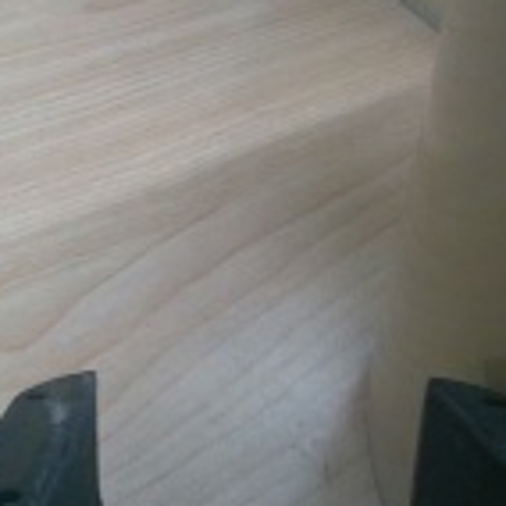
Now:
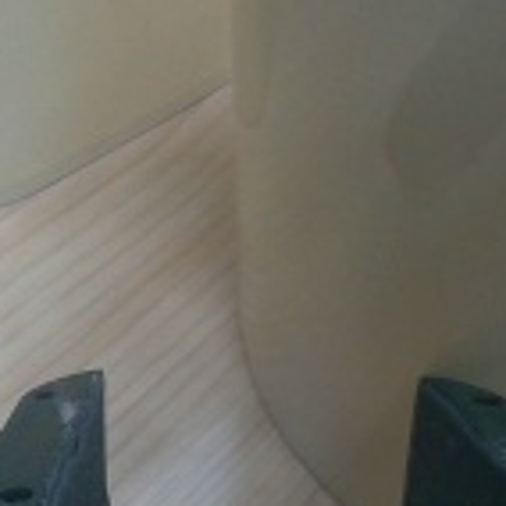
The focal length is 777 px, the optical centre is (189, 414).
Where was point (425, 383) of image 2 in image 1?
on the gripper
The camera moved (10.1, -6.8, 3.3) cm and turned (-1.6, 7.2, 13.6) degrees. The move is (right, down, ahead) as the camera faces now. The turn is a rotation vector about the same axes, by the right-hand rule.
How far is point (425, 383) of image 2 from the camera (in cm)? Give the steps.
In image 1: it moves with the camera, so can't triangulate
Depth ~ 9.7 cm
